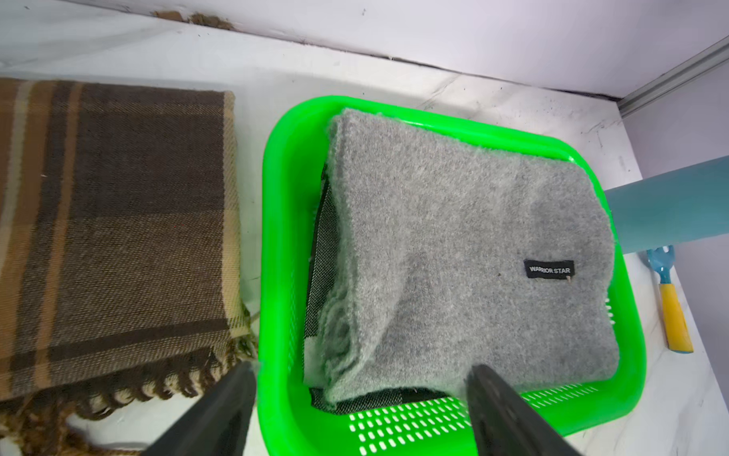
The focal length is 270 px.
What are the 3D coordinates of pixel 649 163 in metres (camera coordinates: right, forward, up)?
(0.586, 0.544, 0.124)

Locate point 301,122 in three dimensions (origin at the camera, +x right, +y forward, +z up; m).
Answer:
(-0.049, 0.209, 0.076)

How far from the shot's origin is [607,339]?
0.838 feet

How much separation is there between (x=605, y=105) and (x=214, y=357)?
77.0cm

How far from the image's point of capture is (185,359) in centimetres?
21.0

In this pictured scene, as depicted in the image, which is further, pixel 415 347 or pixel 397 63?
pixel 397 63

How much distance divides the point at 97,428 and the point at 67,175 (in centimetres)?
17.8

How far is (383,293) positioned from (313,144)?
0.433ft

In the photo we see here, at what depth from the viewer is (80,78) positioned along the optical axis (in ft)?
0.824

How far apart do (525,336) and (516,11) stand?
0.364 meters

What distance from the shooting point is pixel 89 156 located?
0.210 meters

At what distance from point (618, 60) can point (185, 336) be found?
705 mm

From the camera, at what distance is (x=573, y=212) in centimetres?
27.2

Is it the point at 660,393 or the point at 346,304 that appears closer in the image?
the point at 346,304

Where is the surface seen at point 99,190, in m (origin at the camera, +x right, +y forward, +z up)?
(-0.201, 0.206, 0.027)

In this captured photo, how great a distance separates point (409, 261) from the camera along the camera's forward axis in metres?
0.244

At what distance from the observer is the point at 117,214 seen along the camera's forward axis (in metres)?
0.207

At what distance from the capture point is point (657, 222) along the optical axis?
1.204 ft

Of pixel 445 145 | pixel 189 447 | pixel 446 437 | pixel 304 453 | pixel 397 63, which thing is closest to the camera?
pixel 189 447

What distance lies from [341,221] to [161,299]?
144 millimetres

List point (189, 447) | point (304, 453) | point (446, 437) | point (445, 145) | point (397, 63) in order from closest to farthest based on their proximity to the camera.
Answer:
point (189, 447), point (304, 453), point (446, 437), point (445, 145), point (397, 63)

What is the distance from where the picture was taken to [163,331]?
0.638 feet

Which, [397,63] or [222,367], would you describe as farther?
[397,63]
